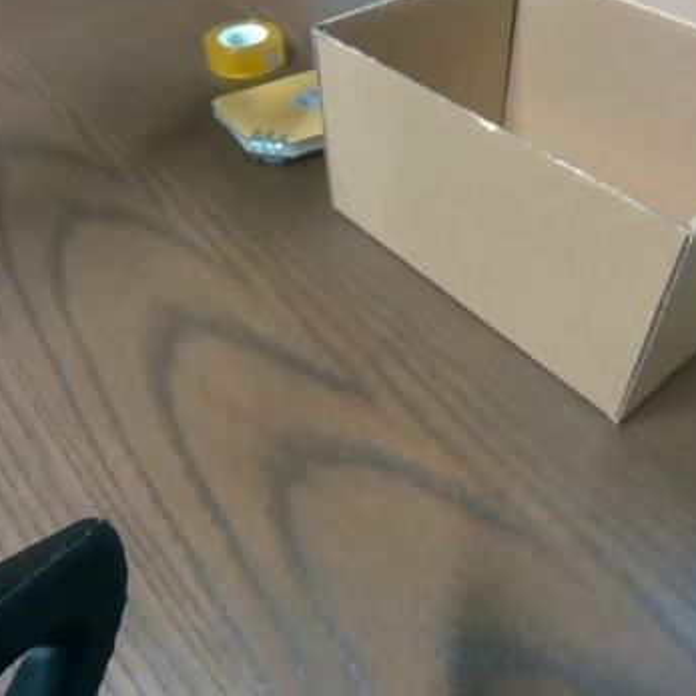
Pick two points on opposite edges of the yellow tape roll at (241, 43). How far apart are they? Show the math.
True span ~ 5.5 cm
Opposite edges: (205, 49), (283, 49)
Apparent span = 283 - 205 = 78 px
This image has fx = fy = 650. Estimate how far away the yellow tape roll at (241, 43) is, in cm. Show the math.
Distance = focal length * true span / apparent span = 650 * 5.5 / 78 = 45.8 cm
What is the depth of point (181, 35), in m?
0.504
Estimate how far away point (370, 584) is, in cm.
22.1
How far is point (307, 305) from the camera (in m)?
0.309
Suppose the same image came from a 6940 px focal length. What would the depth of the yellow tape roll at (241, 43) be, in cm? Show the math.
Distance = focal length * true span / apparent span = 6940 * 5.5 / 78 = 489.4 cm
